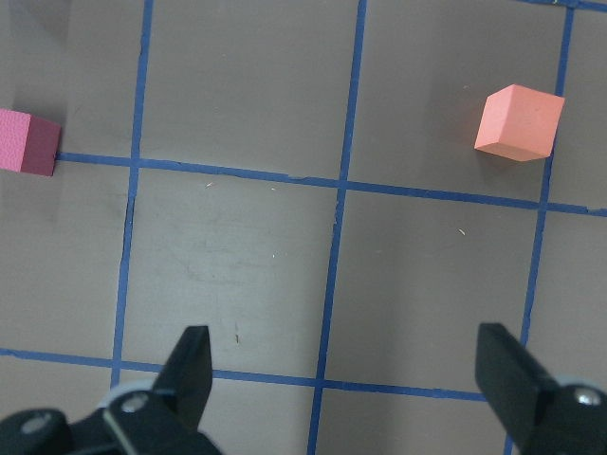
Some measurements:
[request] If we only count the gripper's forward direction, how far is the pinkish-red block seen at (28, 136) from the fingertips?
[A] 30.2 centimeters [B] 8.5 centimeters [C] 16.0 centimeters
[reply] [A]
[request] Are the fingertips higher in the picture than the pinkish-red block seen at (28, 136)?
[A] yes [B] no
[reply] [B]
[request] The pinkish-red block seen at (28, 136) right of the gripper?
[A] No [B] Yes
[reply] [A]
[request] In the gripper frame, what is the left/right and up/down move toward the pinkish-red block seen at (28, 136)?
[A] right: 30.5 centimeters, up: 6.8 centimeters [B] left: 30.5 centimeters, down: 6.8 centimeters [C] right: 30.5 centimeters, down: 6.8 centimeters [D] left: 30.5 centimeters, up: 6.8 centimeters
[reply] [D]
